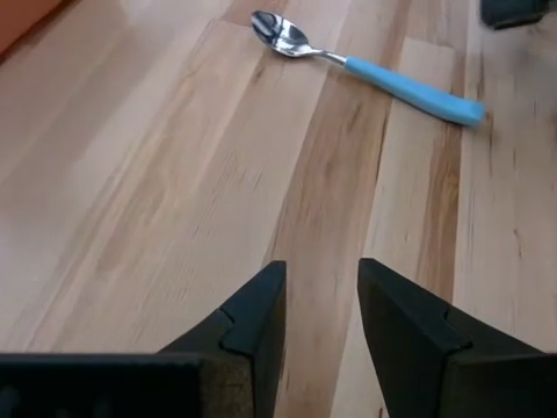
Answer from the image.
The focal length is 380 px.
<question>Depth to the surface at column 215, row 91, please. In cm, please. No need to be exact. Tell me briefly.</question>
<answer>22 centimetres from the camera.</answer>
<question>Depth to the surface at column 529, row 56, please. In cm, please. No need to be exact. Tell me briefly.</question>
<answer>It's roughly 26 centimetres from the lens.</answer>
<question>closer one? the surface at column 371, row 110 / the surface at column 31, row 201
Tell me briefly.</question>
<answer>Pretty sure it's the surface at column 31, row 201.</answer>
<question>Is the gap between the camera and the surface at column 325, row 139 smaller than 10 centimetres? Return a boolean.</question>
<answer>False</answer>
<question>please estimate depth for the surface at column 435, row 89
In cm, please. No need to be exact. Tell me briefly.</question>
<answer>Estimated at 22 centimetres.</answer>
